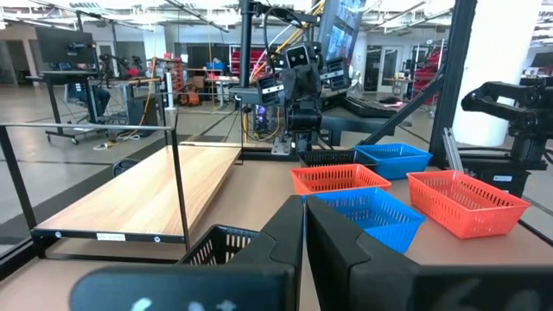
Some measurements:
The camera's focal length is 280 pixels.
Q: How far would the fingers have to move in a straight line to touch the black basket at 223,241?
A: 26.6 centimetres
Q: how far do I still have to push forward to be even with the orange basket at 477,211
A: 28.0 centimetres
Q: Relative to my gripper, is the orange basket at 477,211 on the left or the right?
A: Right
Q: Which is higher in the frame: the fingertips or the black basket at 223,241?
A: The fingertips
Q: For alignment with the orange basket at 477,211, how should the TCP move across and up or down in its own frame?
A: Right by 29.6 centimetres, then down by 16.8 centimetres
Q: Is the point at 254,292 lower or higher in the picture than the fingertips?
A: Lower
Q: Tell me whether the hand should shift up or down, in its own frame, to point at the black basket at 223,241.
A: Down
